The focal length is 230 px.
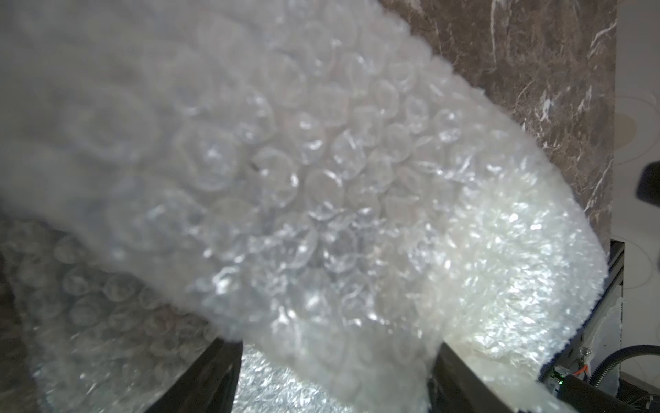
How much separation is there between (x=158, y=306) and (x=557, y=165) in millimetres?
373

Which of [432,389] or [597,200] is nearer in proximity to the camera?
[432,389]

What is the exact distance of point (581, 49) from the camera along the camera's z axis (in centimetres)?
25.9

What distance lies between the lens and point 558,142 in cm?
25.3

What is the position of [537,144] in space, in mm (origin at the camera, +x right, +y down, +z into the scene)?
(211, -58, 231)

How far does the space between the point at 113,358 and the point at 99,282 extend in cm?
2.9

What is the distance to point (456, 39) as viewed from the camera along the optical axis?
0.163 meters

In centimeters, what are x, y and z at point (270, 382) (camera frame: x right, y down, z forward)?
(-2.8, 8.3, 11.6)

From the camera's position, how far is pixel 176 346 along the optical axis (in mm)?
98

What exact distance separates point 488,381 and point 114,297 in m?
0.155

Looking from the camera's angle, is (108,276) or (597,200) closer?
(108,276)

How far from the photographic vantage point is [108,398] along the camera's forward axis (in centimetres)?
8.9

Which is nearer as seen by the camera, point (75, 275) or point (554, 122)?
point (75, 275)

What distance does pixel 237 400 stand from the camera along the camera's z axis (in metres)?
0.110

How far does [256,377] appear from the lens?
0.370 ft

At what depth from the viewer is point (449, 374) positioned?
6.9 cm

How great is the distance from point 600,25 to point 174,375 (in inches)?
20.12
